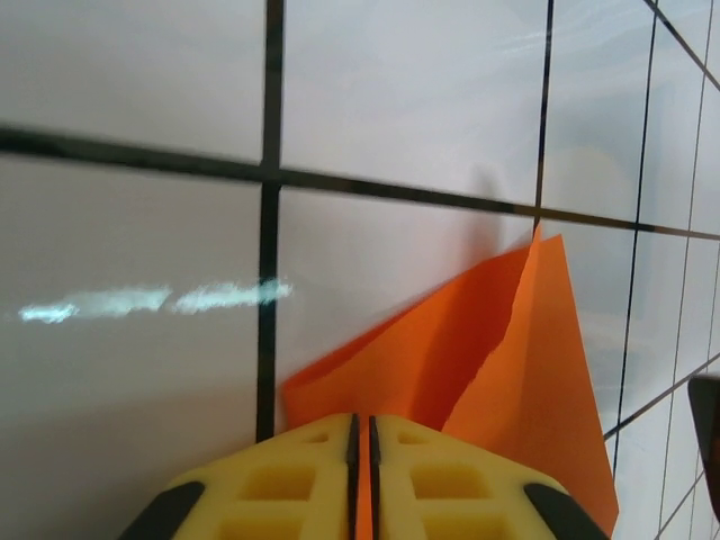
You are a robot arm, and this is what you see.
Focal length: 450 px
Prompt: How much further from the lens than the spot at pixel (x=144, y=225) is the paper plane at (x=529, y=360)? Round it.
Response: 8cm.

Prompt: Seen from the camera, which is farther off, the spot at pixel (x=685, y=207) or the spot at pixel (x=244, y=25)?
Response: The spot at pixel (x=685, y=207).

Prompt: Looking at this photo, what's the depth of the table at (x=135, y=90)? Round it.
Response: 6cm.

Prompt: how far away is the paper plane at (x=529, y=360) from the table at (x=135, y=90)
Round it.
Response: 13cm.

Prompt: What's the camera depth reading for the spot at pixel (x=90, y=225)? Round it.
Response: 6cm.

